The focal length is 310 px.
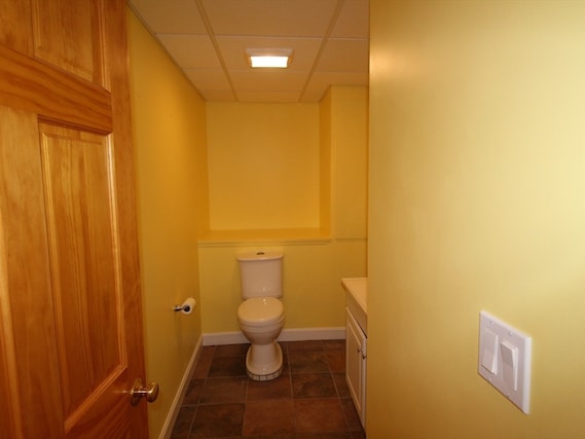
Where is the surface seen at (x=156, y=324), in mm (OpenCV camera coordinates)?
(-748, 579, 1696)

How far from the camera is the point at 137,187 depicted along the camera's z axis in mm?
1466

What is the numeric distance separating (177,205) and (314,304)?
61.8 inches

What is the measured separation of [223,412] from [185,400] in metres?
0.31

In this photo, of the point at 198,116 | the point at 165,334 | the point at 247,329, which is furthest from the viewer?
the point at 198,116

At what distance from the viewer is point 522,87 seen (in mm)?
486

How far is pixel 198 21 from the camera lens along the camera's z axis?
1.56 m

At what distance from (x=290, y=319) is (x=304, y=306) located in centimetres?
18

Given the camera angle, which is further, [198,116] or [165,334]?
[198,116]

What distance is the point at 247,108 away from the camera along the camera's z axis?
10.1ft

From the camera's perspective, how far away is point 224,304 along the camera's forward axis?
112 inches

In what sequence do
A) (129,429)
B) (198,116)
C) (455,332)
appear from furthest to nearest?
(198,116)
(129,429)
(455,332)

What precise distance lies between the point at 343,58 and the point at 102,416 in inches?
85.9

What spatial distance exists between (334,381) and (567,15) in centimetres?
244

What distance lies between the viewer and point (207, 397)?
7.16ft

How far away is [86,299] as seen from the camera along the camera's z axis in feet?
2.40

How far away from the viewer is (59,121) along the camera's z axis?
24.7 inches

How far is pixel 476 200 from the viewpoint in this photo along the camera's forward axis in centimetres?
60

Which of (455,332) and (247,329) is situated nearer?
(455,332)

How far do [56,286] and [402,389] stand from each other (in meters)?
1.00

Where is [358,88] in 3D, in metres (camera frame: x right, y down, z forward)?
(0.57, -1.13, 2.63)

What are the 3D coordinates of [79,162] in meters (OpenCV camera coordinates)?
(-0.49, -0.13, 0.70)

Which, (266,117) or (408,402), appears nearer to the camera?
(408,402)
